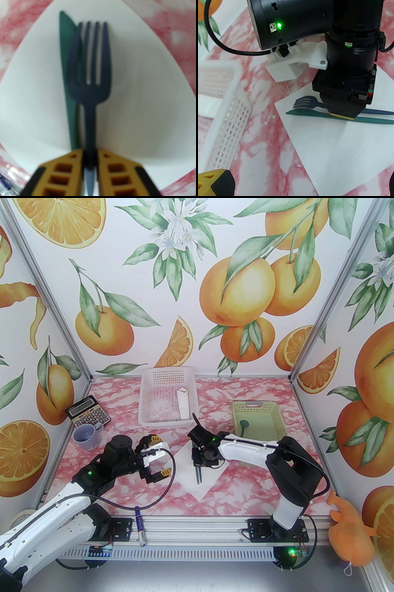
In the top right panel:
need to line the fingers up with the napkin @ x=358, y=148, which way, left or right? Right
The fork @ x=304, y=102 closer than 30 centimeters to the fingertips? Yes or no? Yes
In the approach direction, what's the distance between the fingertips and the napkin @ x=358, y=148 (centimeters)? 12.2 centimeters
